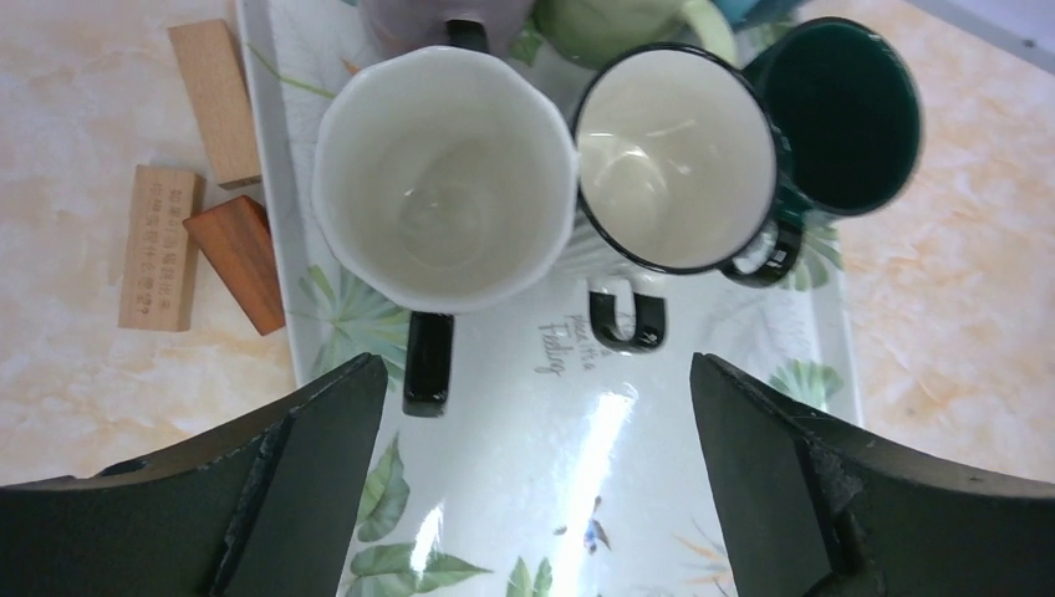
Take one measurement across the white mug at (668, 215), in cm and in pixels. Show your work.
Physical size: about 11.9 cm
Opposite edges: (653, 348), (688, 44)
Size in pixels = sqrt((688 - 653)^2 + (348 - 44)^2) = 306 px
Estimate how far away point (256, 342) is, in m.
0.27
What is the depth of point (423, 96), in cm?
19.0
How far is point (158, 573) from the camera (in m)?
0.06
